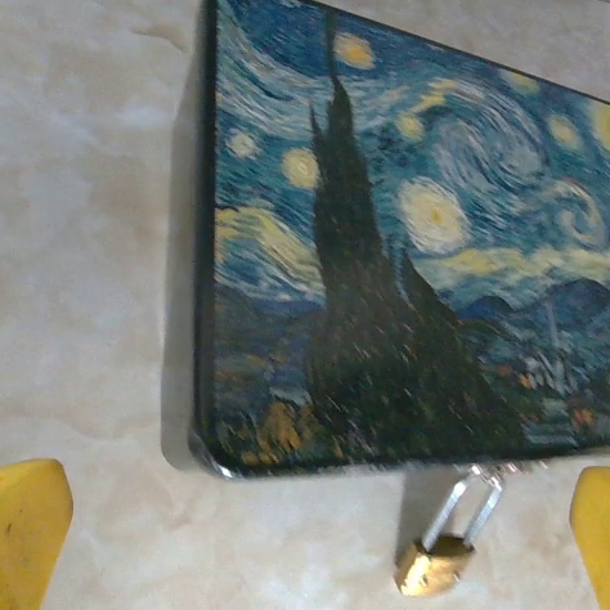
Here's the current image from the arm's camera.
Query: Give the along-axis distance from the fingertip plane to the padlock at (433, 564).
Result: about 7.6 centimetres
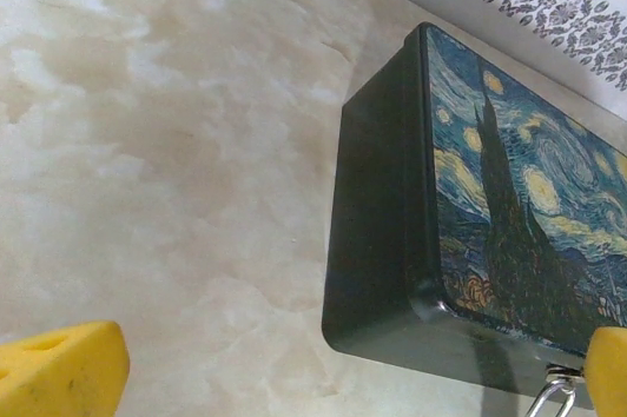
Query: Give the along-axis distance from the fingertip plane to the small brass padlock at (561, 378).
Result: about 10.2 centimetres
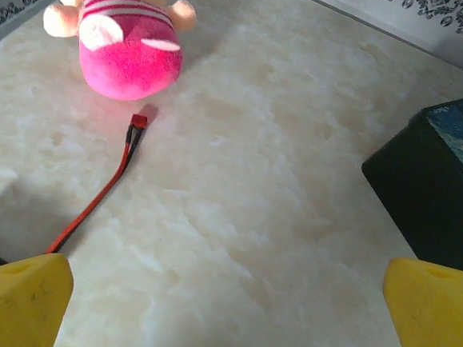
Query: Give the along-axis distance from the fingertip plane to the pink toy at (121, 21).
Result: about 19.7 centimetres
